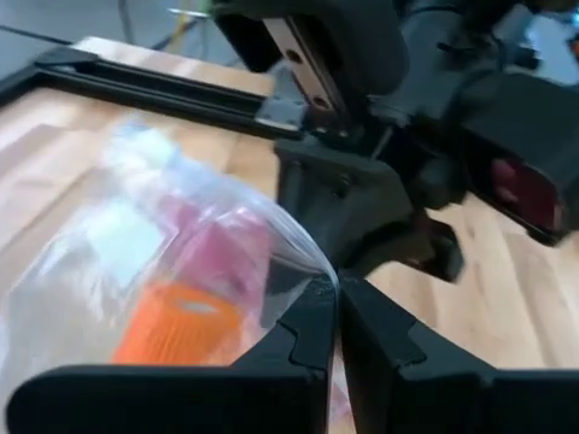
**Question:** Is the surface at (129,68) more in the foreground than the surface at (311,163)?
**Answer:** nope

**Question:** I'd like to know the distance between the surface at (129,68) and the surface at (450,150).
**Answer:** approximately 52.2 cm

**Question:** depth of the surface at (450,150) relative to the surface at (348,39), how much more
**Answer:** approximately 5.3 cm

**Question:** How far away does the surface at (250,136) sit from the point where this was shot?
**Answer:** approximately 49.2 cm

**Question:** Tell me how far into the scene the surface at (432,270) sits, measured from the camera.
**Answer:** approximately 22.5 cm

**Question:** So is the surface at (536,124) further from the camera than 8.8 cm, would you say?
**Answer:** yep

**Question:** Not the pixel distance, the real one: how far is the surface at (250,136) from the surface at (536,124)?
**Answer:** approximately 38.9 cm

